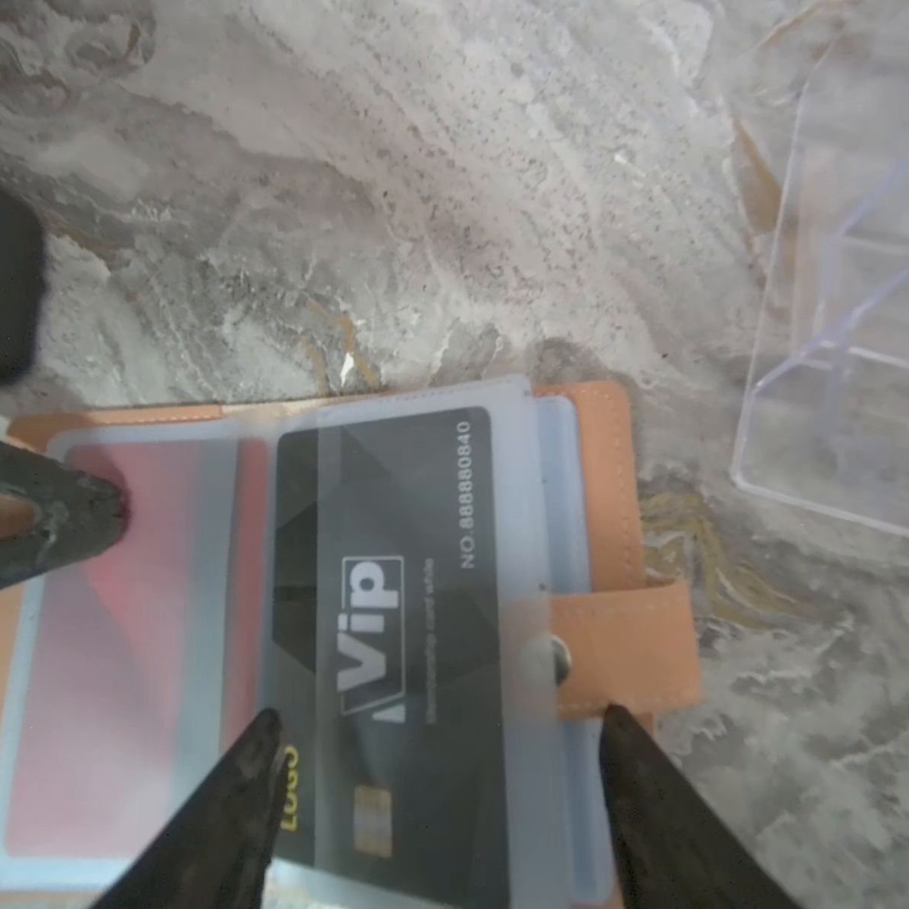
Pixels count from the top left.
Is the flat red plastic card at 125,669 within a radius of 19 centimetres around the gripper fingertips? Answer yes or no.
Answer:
Yes
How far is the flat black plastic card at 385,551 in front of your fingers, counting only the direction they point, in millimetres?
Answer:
About 24 millimetres
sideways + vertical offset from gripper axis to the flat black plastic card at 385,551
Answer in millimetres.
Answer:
14 millimetres left, then 22 millimetres up
